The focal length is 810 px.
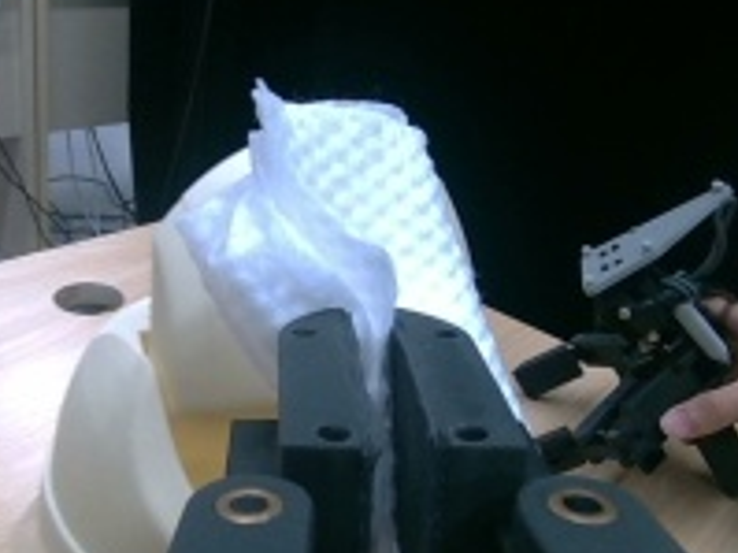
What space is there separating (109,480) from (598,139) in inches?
40.74

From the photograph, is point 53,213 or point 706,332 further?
point 53,213

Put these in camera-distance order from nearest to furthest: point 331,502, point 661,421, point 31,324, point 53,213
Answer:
point 331,502, point 661,421, point 31,324, point 53,213

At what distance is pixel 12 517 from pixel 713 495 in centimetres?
40.1

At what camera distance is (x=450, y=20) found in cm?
123.7

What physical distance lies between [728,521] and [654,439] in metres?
0.088

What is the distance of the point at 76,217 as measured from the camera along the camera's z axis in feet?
6.635

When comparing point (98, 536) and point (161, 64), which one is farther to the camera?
point (161, 64)

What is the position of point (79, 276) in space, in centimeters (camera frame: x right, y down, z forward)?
(-22.3, 0.0, 60.2)

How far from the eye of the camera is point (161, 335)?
0.583 feet

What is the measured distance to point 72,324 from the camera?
53.7cm

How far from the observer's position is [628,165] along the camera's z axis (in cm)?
110.2

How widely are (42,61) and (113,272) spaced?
1230 millimetres

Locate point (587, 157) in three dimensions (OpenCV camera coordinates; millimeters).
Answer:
(291, -157, 1136)

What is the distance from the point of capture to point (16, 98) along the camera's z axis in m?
1.650

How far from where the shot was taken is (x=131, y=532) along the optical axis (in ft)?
0.568

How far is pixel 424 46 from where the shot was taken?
127.6 centimetres

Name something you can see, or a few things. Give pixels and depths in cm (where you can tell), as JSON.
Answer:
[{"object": "container", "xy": [113, 428], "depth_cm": 17.9}, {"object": "towel", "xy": [335, 261]}]
